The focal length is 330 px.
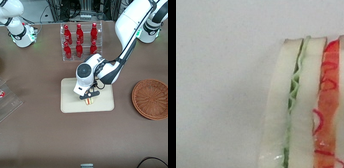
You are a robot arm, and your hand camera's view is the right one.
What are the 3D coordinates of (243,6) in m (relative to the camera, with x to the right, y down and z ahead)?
(-0.009, -0.048, 0.219)

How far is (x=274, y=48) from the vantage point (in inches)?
8.59

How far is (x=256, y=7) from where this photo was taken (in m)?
0.22

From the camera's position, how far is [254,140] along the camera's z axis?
0.23 metres

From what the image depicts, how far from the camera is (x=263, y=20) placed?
217 mm

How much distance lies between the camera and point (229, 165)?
237 millimetres

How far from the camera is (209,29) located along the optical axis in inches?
8.93

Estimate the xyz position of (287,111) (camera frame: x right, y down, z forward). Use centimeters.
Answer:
(1.4, 1.4, 16.7)

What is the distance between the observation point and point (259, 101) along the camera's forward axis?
0.23 metres

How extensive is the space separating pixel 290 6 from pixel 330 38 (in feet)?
0.10

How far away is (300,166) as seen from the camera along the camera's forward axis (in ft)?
0.48

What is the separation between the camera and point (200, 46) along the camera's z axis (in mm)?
230

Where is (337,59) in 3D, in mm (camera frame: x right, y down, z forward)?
(42, -14, 180)

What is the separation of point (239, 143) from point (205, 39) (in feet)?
0.23

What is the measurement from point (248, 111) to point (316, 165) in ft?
0.29

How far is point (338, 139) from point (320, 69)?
0.141 feet
